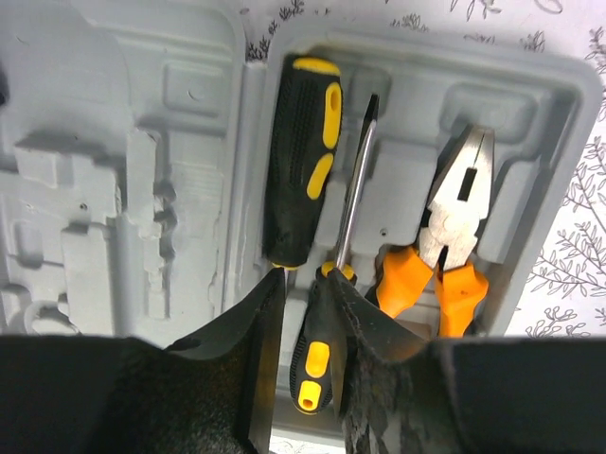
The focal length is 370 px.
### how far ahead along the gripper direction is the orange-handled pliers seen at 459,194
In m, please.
0.025 m

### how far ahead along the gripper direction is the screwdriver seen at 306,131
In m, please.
0.035 m

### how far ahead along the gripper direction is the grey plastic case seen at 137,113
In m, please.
0.063 m

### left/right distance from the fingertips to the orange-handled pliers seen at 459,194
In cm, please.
right 6.2 cm

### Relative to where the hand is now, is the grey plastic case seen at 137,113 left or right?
left

